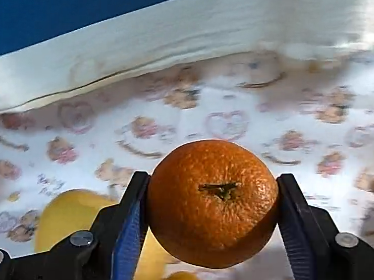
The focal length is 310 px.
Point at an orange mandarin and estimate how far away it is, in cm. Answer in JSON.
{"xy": [213, 202], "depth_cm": 9.5}
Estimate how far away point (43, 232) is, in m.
0.146
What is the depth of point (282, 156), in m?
0.282
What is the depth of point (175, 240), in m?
0.095
